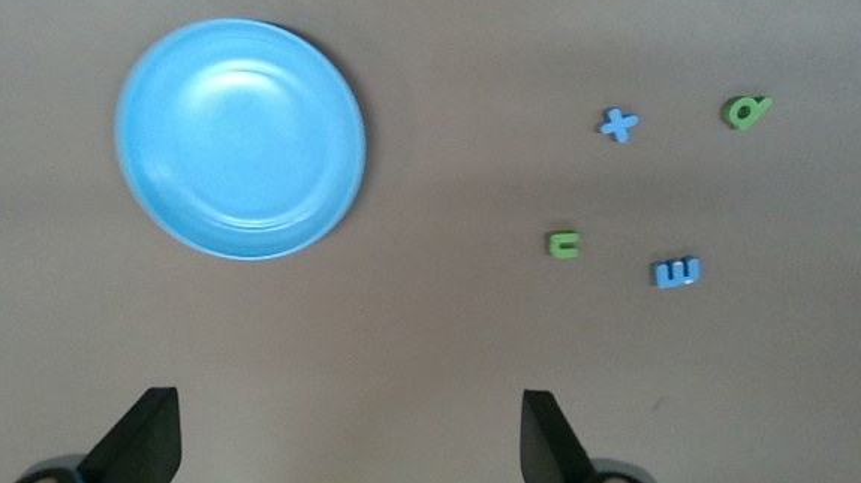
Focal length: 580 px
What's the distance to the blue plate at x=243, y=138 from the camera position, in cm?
49.0

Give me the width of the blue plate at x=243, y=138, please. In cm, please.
20.3

